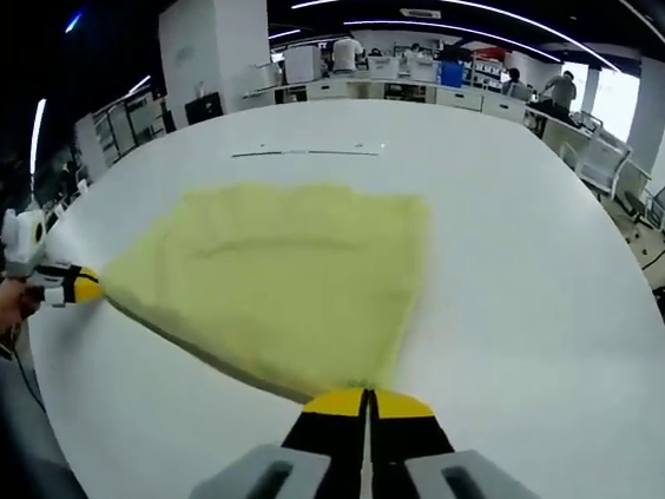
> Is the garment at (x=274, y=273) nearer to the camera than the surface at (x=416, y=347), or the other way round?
surface at (x=416, y=347)
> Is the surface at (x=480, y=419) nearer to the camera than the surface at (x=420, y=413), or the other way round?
surface at (x=420, y=413)
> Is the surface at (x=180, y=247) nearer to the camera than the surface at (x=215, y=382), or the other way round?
surface at (x=215, y=382)
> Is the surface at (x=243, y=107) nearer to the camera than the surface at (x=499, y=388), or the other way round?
surface at (x=499, y=388)
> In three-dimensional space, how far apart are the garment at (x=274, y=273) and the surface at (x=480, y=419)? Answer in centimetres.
17.5
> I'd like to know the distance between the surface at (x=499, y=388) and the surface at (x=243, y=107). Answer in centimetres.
303.6
